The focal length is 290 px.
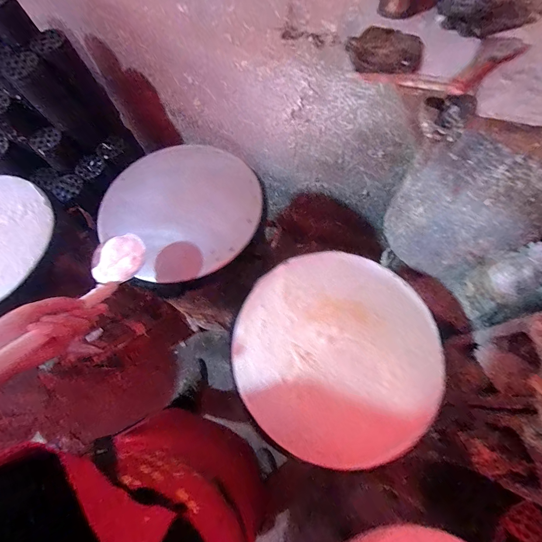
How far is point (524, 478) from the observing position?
676mm

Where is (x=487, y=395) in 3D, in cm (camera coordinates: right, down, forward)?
(57.6, 33.0, 76.9)

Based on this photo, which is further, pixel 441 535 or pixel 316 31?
pixel 316 31

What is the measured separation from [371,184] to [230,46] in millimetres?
677

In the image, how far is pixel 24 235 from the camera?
66.0 centimetres

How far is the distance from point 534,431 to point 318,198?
1.04 m

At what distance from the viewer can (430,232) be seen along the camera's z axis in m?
0.76

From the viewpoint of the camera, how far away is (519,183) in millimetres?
546

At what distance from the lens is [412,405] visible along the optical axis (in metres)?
0.48

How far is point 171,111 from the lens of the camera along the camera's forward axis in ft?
3.69

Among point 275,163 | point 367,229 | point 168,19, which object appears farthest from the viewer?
point 367,229

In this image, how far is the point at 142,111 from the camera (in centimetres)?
116.4

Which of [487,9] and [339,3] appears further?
[339,3]

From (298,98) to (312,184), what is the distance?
38.5 centimetres

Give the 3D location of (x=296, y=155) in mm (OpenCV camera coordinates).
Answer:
(100, -448, 1127)

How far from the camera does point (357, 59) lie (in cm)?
53.9

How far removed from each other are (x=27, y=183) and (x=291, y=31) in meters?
0.78

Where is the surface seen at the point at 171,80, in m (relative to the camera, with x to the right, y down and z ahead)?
(-0.353, -0.673, 1.024)

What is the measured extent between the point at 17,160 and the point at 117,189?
526 millimetres

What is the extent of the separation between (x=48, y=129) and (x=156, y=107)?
0.39m

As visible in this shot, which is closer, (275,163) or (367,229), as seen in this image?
(275,163)

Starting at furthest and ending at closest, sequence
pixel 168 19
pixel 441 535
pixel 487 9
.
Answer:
pixel 168 19, pixel 487 9, pixel 441 535

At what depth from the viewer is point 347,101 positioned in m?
0.89
